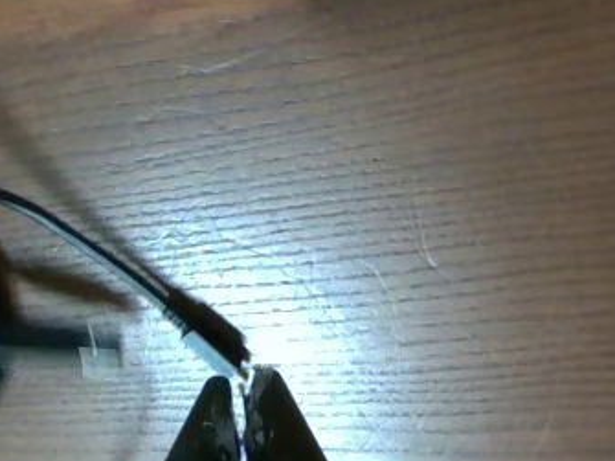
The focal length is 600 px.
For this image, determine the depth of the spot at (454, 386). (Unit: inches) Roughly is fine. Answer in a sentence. The spot at (454, 386) sits 8 in from the camera.
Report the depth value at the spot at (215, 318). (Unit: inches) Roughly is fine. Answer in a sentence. The camera is separated from the spot at (215, 318) by 8 in.
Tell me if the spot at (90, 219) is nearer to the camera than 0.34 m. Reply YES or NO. YES
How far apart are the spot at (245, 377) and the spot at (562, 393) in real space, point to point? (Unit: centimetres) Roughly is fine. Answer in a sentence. The segment joining the spot at (245, 377) and the spot at (562, 393) has a length of 10 cm.
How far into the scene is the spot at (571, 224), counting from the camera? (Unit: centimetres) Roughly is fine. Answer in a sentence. The spot at (571, 224) sits 19 cm from the camera.
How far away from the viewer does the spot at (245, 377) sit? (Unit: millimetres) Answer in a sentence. From the lens, the spot at (245, 377) is about 204 mm away.
